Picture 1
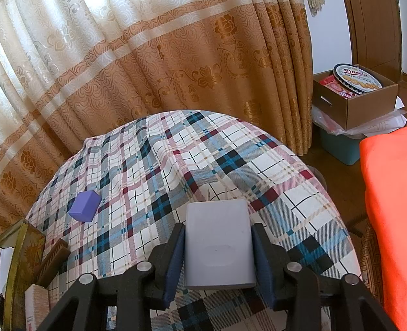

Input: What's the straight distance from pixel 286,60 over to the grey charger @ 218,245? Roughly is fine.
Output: 65 cm
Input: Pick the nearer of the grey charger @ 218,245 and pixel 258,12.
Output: the grey charger @ 218,245
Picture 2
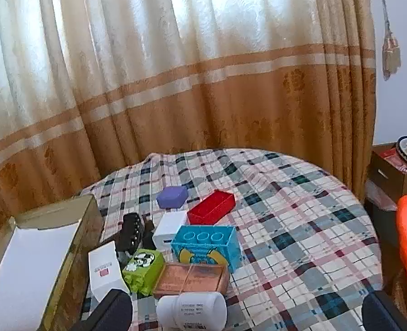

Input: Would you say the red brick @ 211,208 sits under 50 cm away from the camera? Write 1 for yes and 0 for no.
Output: 1
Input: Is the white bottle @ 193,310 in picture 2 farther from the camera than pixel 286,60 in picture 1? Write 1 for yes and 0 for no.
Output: 0
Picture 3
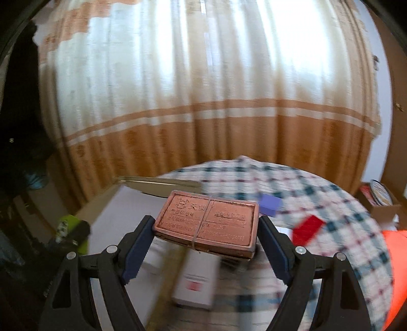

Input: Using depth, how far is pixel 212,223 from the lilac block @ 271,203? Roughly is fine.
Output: 19 cm
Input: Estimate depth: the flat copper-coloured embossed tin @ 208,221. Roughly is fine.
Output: 11 cm
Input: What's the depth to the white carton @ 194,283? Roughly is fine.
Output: 14 cm
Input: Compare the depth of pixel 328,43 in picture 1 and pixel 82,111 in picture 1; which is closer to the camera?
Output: pixel 82,111 in picture 1
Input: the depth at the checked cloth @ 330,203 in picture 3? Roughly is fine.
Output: 24 cm
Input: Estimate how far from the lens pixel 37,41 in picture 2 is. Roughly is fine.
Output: 63 cm
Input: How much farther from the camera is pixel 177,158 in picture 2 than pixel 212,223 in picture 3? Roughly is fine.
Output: 49 cm
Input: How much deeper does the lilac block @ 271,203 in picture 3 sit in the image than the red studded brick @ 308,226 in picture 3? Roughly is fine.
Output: 7 cm
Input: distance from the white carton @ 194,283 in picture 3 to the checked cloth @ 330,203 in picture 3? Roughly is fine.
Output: 29 cm
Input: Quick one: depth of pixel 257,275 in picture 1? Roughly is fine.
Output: 9 cm
